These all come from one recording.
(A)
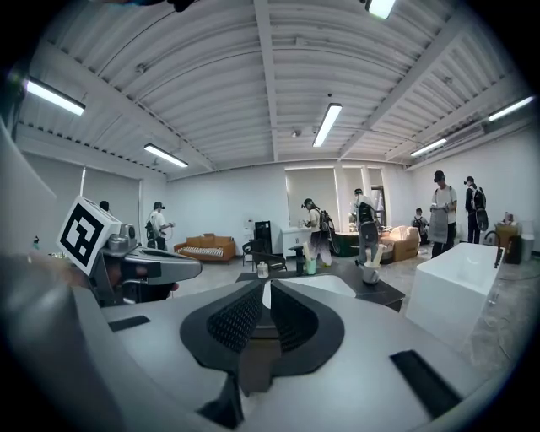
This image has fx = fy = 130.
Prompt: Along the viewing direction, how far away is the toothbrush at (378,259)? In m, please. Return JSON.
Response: {"value_m": 0.51}

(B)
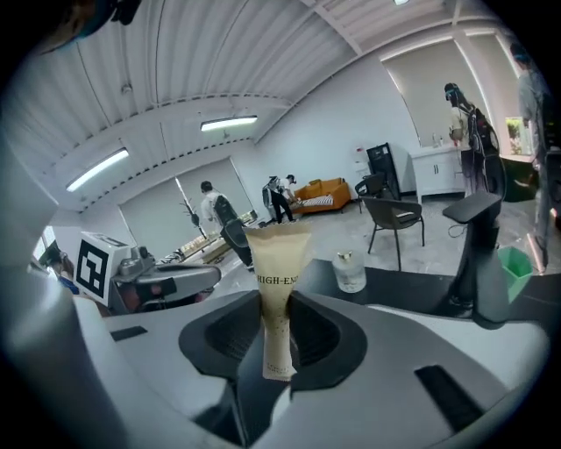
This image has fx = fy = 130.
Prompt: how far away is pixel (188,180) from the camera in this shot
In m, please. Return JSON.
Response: {"value_m": 3.12}

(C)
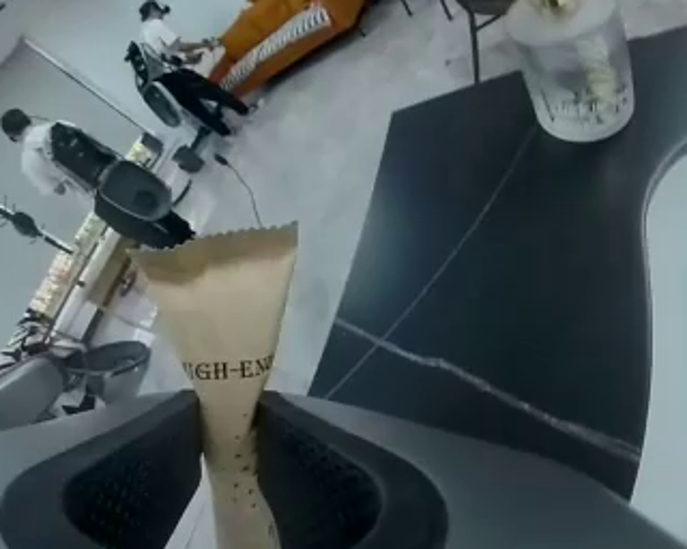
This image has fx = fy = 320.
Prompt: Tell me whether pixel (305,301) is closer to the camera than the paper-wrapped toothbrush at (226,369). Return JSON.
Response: {"value": false}

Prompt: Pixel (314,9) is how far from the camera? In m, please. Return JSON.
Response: {"value_m": 1.98}

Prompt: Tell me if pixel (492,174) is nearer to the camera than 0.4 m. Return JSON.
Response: {"value": true}

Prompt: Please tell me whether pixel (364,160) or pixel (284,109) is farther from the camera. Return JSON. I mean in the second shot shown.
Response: {"value": "pixel (284,109)"}

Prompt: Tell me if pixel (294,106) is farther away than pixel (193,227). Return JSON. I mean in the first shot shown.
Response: {"value": false}

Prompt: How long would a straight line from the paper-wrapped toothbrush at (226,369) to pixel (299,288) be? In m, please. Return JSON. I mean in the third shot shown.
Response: {"value_m": 1.34}

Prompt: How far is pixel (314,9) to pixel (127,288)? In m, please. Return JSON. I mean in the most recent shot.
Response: {"value_m": 2.95}

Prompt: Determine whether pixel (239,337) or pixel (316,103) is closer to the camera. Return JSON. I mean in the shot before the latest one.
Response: {"value": "pixel (239,337)"}

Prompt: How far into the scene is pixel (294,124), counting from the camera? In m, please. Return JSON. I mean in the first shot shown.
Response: {"value_m": 2.13}

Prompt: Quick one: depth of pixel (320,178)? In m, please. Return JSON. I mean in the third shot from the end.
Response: {"value_m": 3.59}

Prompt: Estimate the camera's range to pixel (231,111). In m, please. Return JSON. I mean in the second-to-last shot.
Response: {"value_m": 2.14}

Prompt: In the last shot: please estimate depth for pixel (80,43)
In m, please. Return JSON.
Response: {"value_m": 2.20}

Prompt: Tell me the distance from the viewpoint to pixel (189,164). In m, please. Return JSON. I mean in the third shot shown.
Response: {"value_m": 2.89}

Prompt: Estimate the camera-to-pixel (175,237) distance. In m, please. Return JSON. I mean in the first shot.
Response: {"value_m": 3.65}

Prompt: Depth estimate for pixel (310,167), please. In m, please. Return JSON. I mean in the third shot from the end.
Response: {"value_m": 3.55}

